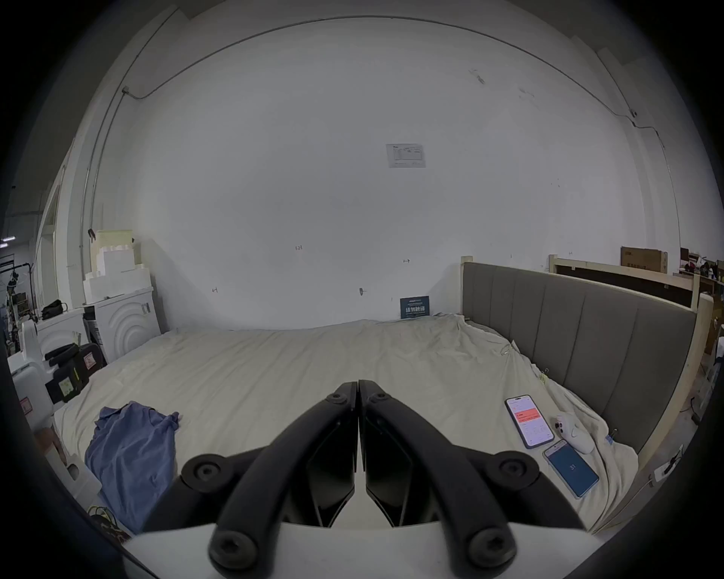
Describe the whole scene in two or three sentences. A gripper with black jaws reaches over a bed with a pale cover, set against a plain white wall. A crumpled blue garment lies on the left side, while two phones and a white object lie on the right near a grey padded headboard. White boxes and other items are stacked beyond the left side of the bed.
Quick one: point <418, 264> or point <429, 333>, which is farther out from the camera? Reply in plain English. Of point <429, 333> and point <418, 264>, the one sitting further away is point <418, 264>.
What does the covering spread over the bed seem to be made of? It seems to be made of a soft, wrinkled fabric.
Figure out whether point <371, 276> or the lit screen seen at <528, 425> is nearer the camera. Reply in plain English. Measured from the camera, the closer of the lit screen seen at <528, 425> and point <371, 276> is the lit screen seen at <528, 425>.
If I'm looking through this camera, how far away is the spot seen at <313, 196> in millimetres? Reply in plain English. Along the camera's viewing axis, the spot seen at <313, 196> is 1124 millimetres out.
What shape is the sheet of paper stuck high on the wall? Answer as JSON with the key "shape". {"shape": "rectangle"}
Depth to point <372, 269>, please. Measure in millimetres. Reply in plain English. The scene depth at point <372, 269> is 1202 millimetres.
